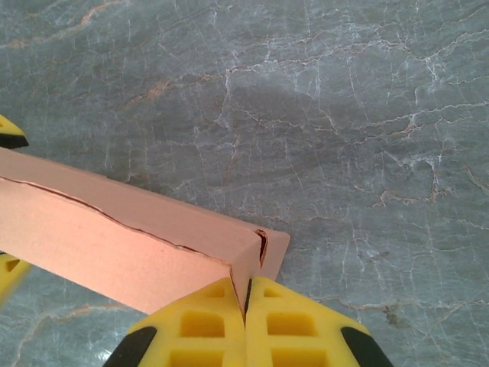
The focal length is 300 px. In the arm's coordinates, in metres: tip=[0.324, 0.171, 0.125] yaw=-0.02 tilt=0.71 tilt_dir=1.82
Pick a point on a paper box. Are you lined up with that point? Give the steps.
Paper box: at (143, 248)
Spot straight below the gripper: (284, 270)
Error right in the picture ≈ -0.041 m
Error up in the picture ≈ 0.013 m
Picture right, in the arm's axes = (cos(yaw), sin(yaw)) = (cos(-0.02), sin(-0.02)) = (1.000, -0.020)
Picture up, in the arm's axes = (-sin(yaw), cos(yaw)) = (0.020, 1.000)
Move = error right · picture right + error up · picture up = -0.041 · (1.000, -0.020) + 0.013 · (0.020, 1.000) = (-0.041, 0.014) m
Goal = tip + move = (0.324, 0.171) + (-0.041, 0.014) = (0.283, 0.185) m
Distance to move = √((-0.041)² + 0.014²) = 0.043 m
Lined up (within 0.02 m)? 0.043 ≥ 0.02, so no
